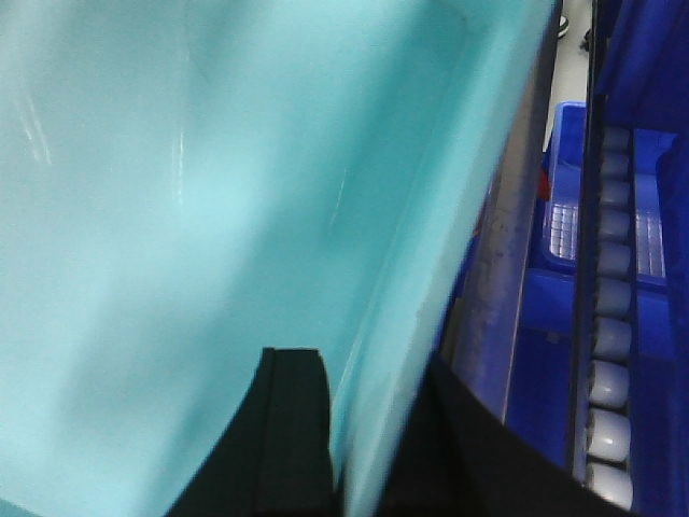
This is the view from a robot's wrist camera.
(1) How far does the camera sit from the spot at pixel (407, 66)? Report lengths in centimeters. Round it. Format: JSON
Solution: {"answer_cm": 19}
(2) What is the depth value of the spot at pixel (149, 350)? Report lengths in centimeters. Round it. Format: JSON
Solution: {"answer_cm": 18}
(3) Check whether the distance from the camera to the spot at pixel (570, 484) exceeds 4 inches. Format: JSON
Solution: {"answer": false}
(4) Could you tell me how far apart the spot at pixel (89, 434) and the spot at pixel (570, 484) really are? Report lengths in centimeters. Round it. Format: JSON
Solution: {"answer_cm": 16}
